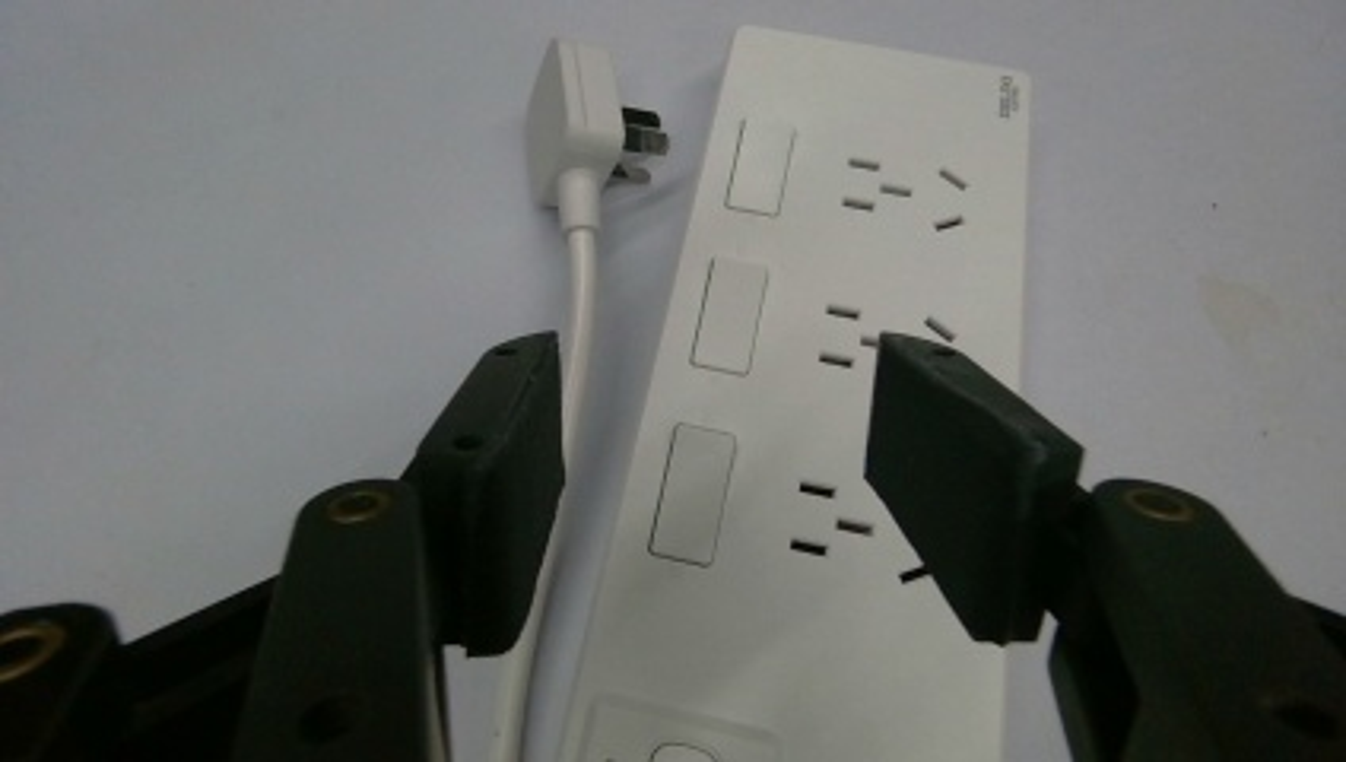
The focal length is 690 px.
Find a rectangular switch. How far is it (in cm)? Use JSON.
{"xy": [699, 468], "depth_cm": 14.9}
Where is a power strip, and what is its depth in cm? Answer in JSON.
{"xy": [779, 646], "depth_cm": 13.7}
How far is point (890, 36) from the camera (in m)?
0.217
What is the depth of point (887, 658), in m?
0.137
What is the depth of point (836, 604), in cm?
14.0
